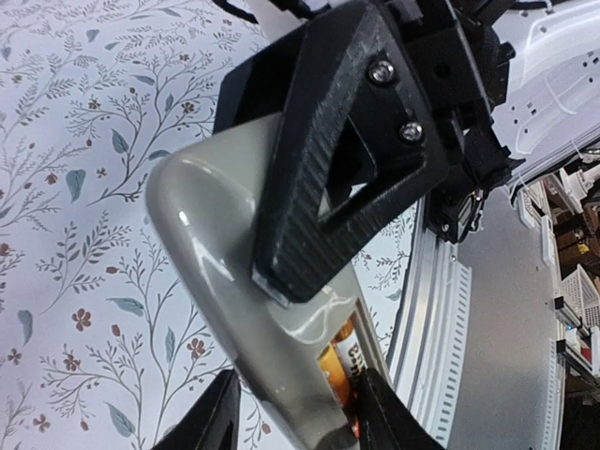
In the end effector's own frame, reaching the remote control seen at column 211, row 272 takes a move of 0.7 in left, 2.1 in up and 0.5 in back.
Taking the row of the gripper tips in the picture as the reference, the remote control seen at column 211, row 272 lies above it.
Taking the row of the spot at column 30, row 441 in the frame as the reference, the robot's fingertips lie above it.
